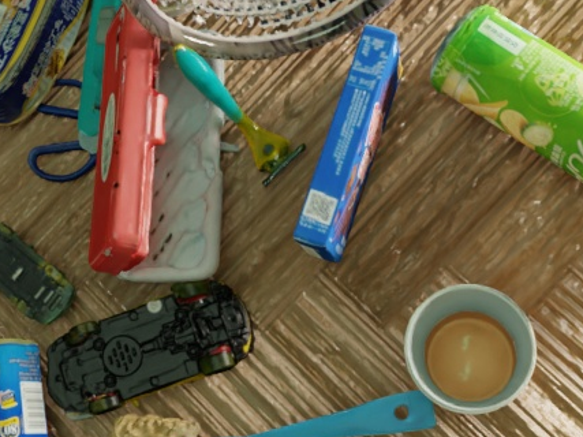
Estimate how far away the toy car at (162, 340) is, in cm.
90.8
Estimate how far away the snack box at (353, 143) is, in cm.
88.5
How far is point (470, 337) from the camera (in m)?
0.78
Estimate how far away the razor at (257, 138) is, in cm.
90.8
